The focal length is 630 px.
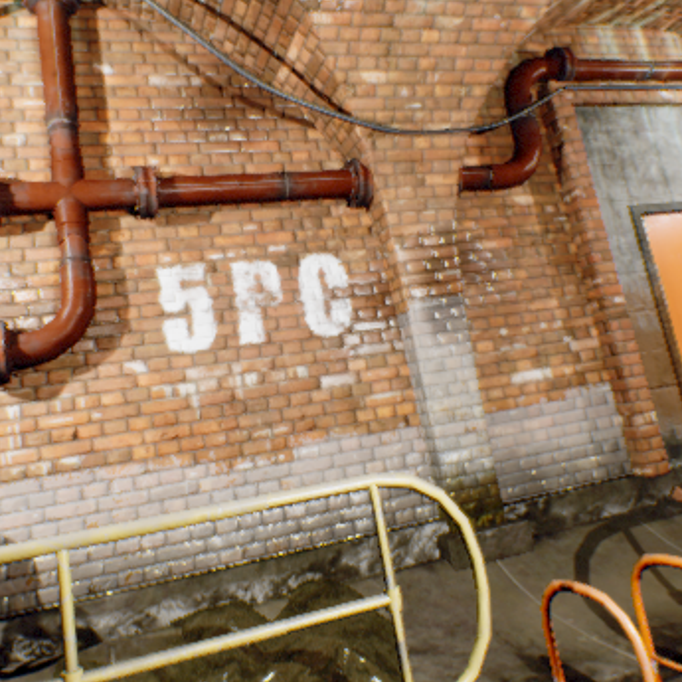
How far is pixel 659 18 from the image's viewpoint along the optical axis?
618 centimetres

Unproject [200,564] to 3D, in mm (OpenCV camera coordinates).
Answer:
(-908, 1403, 4093)

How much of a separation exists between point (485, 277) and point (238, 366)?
2.16 meters

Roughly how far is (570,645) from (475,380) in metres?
1.77

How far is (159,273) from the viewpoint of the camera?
428 centimetres

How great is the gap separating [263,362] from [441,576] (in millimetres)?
1823

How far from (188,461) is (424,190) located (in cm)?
260

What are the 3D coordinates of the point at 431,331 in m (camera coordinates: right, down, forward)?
(0.65, -0.10, 4.71)

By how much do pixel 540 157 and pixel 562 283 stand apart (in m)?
1.15

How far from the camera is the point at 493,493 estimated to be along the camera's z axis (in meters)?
4.70

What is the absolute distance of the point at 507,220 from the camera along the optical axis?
5366mm

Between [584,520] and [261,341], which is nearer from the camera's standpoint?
[261,341]

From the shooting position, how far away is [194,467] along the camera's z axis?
13.7 ft

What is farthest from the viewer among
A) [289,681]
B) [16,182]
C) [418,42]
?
[418,42]

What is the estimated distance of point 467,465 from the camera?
4.66 meters

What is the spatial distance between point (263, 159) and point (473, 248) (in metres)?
1.84

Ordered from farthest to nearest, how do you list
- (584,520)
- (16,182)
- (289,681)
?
1. (584,520)
2. (16,182)
3. (289,681)

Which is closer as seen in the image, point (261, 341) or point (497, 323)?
point (261, 341)

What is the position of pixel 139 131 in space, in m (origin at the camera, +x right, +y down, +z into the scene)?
(-1.47, -1.53, 4.38)

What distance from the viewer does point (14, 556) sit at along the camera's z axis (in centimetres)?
179

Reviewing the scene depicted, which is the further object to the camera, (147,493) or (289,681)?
(147,493)

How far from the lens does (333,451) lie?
4.52 metres

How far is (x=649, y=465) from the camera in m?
5.23
